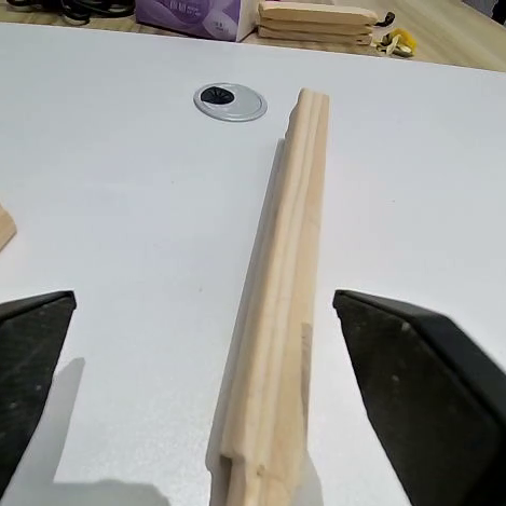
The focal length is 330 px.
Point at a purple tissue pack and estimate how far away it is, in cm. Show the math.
Pixel: (228, 21)
Endpoints: (137, 20), (255, 20)
Apparent size = 255 - 137 = 118 px
True size ≈ 13.0 cm
Depth = focal length × true size / apparent size = 330 × 13.0 / 118 = 36.4 cm
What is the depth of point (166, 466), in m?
0.11
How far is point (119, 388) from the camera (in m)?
0.13
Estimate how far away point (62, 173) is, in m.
0.20
